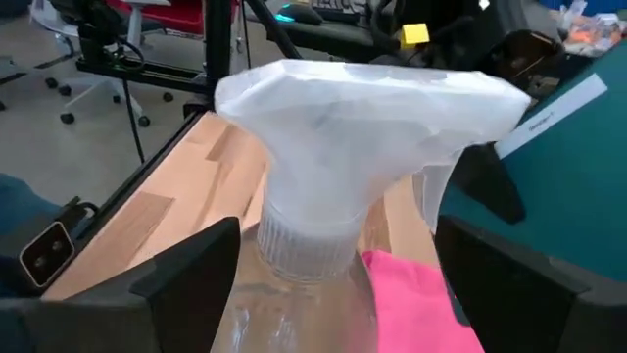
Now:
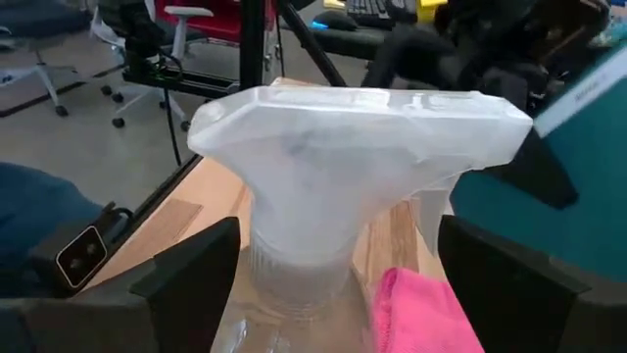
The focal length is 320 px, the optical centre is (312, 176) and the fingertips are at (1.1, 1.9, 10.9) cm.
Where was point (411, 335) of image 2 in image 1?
[391, 311]
